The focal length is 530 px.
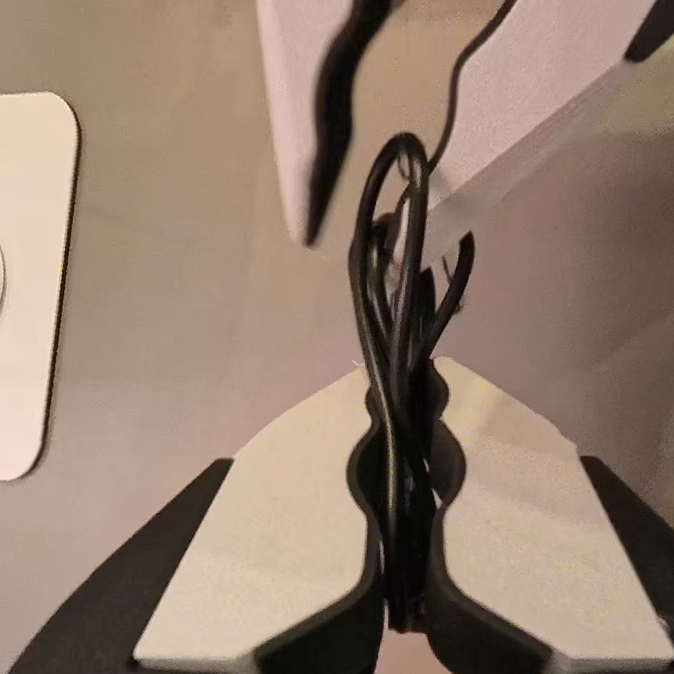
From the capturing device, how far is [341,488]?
0.085m

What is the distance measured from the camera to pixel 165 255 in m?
0.306

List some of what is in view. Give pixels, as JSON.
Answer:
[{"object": "bunched cable", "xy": [393, 324]}]

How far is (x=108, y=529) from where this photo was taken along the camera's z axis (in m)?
0.302

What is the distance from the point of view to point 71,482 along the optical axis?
1.044 feet

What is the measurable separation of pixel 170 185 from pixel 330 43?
0.228 m

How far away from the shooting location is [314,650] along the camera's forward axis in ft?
0.208

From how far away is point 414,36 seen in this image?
0.254 metres

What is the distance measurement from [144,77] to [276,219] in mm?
121

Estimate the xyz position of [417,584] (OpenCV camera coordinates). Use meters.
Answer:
(0.016, 0.050, 0.099)

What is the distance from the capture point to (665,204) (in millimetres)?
195

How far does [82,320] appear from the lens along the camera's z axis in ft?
1.079

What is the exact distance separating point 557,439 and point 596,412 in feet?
0.396

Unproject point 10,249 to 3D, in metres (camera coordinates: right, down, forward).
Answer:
(-0.190, -0.046, 0.357)
